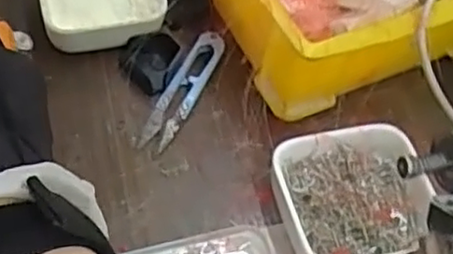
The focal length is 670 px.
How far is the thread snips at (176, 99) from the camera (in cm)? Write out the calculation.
Edge pixels: (217, 32), (141, 148)
True span ≈ 9.0 cm
Span in pixels = sqrt((217 - 141)^2 + (148 - 32)^2) = 139 px
Depth = focal length * true span / span in pixels = 670 * 9.0 / 139 = 43.4 cm
